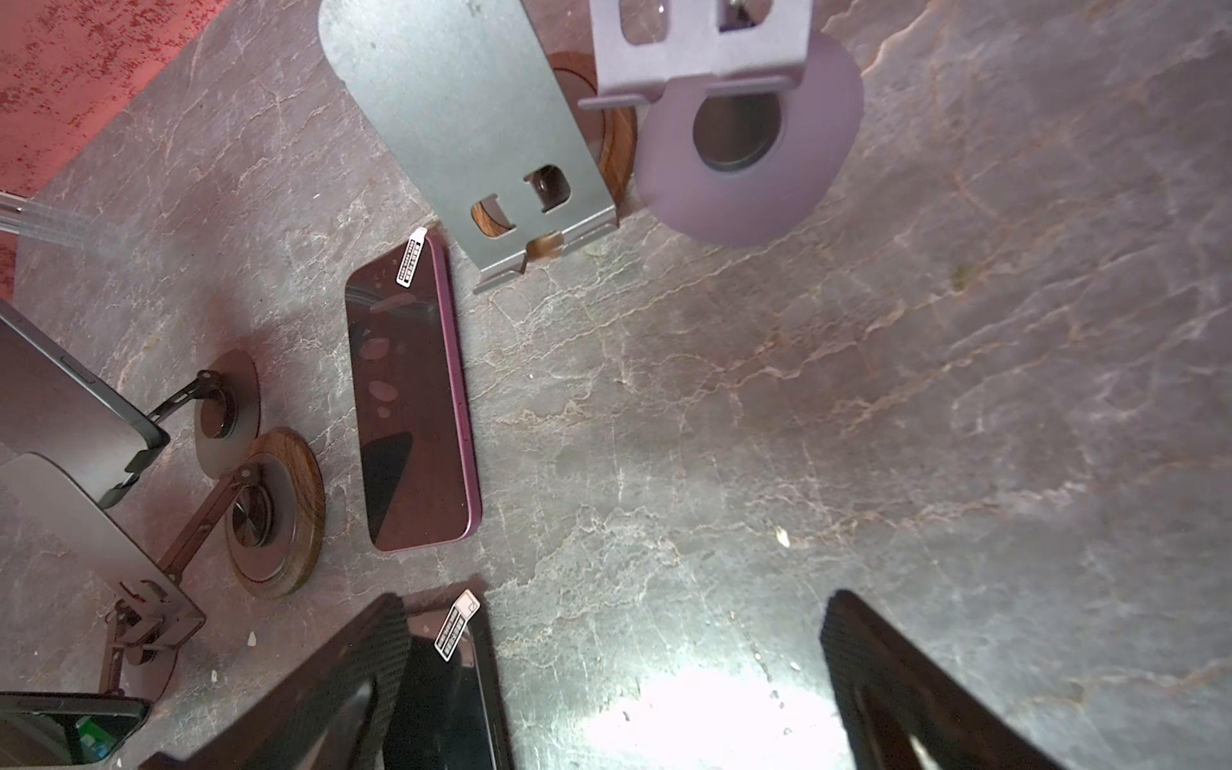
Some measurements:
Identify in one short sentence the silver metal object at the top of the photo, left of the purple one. It is a metal phone stand.
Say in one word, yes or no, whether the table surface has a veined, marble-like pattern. Yes
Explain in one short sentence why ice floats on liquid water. Ice floats because it is less dense than liquid water.
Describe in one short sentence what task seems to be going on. The gripper seems to be handling phones and placing them on stands.
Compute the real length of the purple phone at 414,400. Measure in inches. 5.7 in
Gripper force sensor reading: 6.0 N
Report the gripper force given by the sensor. 6.0 N
